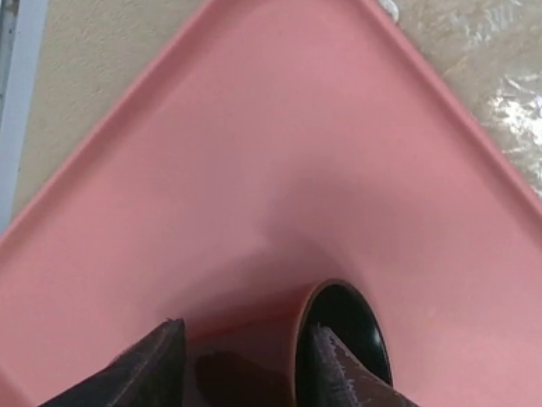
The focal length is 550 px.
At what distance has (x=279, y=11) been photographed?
0.561 ft

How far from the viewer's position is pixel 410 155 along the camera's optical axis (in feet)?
0.560

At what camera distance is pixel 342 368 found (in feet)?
0.340

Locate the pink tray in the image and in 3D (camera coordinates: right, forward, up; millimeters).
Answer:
(282, 113), at (4, 178, 29)

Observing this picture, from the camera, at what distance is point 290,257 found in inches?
7.43

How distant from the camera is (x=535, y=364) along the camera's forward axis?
175 mm

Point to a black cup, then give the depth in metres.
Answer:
[358,329], 0.181 metres

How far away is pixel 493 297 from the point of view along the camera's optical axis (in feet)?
0.570

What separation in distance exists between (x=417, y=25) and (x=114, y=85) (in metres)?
0.104

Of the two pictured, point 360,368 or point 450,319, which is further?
point 450,319

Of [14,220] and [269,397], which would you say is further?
[14,220]

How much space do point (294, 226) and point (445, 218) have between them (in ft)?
0.162

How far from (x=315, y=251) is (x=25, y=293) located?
0.124 m

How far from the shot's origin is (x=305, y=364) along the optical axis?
5.31 inches

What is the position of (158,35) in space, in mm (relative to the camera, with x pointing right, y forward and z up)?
(-38, 188, 56)

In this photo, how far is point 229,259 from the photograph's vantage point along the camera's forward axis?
195 millimetres

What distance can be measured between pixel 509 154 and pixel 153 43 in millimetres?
121

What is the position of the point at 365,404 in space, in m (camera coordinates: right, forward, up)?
(0.015, 0.086, -0.033)

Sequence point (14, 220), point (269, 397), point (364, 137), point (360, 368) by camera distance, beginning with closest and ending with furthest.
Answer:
point (360, 368) < point (269, 397) < point (364, 137) < point (14, 220)
